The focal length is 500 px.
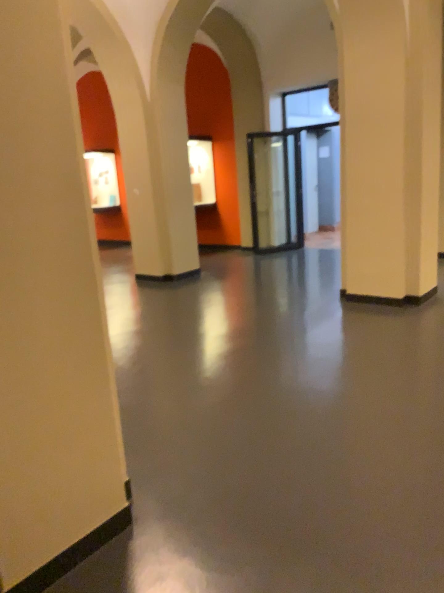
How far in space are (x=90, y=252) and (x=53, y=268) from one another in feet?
0.56

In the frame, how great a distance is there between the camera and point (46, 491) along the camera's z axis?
175 centimetres

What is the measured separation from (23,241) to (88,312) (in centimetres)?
36

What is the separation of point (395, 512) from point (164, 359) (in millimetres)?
2291

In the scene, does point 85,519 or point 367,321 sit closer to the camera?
point 85,519

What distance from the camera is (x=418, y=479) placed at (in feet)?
7.35

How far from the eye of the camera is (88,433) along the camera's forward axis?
1.87 meters

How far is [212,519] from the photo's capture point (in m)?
2.08

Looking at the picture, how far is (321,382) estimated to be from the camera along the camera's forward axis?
337 centimetres

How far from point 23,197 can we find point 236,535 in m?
1.49

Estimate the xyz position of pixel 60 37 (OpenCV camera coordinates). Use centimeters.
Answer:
(-55, -87, 171)

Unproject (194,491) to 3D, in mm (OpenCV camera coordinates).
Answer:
(-122, 917, 2273)

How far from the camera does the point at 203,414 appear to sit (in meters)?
3.01

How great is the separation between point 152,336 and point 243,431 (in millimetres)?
1963

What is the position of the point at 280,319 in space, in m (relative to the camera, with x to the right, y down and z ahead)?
(0.57, 0.29, 4.84)

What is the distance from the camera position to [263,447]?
261cm

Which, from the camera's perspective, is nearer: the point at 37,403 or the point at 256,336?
the point at 37,403

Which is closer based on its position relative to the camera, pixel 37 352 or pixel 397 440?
pixel 37 352

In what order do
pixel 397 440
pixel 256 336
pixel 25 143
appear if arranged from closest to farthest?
pixel 25 143 < pixel 397 440 < pixel 256 336

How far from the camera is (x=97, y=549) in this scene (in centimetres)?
193

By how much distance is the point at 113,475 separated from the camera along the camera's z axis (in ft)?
6.57

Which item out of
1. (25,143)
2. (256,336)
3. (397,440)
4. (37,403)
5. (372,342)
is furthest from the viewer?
(256,336)

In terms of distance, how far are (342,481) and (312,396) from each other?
927 millimetres
